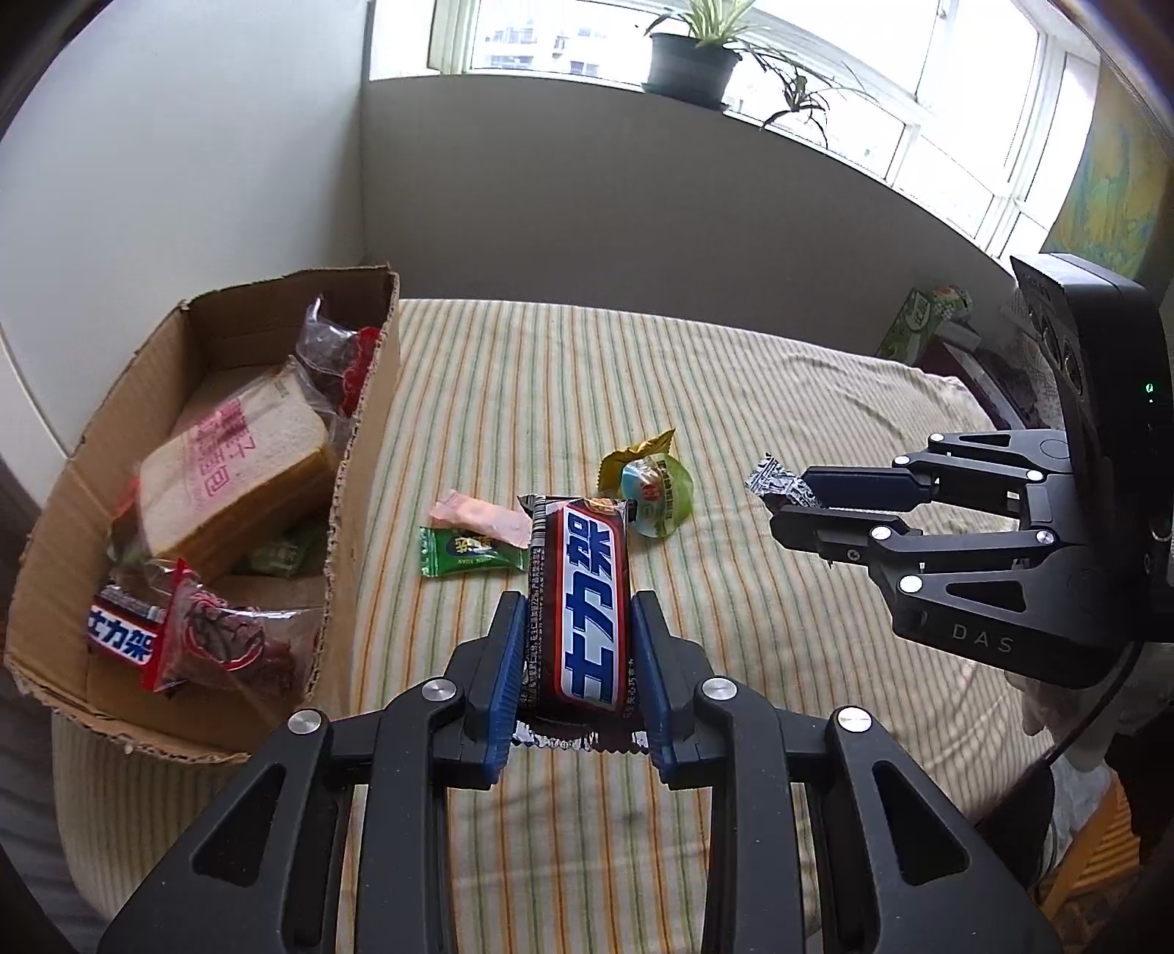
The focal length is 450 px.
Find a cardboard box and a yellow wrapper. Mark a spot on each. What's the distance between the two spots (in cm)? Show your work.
Cardboard box: pixel (246, 326), depth: about 22.4 cm
Yellow wrapper: pixel (658, 445), depth: about 22.5 cm
Gap across the image: about 27.2 cm
Depth gap = 22.5 - 22.4 = 0.1 cm
Straight-line distance = sqrt(gap across the image^2 + depth gap^2) = sqrt(27.2^2 + 0.1^2) = 27.2 cm
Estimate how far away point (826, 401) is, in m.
0.322
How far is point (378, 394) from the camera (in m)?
0.188
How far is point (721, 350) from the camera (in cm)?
33.3
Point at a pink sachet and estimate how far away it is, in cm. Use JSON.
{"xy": [462, 511], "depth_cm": 19.9}
